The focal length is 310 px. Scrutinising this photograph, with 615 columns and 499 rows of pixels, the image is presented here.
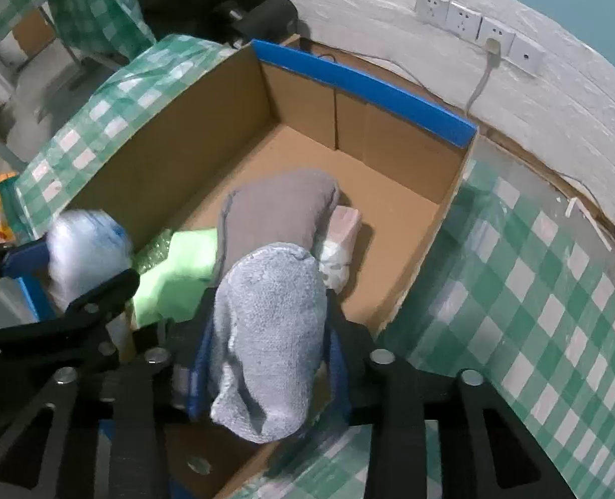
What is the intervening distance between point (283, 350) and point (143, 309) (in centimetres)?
20.7

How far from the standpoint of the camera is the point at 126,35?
418 mm

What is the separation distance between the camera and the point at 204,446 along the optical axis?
207 mm

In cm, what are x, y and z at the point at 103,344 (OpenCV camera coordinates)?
(-8.1, 4.1, 10.2)

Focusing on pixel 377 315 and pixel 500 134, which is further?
pixel 500 134

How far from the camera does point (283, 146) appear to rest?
1.086 feet

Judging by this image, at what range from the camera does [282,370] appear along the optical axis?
0.311ft

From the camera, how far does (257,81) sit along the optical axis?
0.289 metres

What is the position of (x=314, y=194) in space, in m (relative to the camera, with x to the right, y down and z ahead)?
(0.006, -0.043, 0.241)

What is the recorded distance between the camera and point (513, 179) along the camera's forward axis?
2.310ft

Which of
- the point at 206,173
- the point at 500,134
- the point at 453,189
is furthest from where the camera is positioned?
the point at 500,134

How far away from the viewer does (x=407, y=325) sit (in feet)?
0.798

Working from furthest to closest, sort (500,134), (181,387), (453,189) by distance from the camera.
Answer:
(500,134) → (453,189) → (181,387)

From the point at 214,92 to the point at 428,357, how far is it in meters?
0.300

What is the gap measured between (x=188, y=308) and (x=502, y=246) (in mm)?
295

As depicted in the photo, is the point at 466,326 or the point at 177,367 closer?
the point at 177,367

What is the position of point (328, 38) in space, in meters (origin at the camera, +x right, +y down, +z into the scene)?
(0.090, -0.679, 0.841)

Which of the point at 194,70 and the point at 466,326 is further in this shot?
the point at 194,70

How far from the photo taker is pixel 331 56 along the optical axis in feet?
2.893

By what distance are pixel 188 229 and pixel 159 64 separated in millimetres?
308

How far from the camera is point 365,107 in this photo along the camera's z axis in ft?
0.793

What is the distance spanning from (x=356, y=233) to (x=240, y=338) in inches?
6.53

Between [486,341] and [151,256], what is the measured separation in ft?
1.063
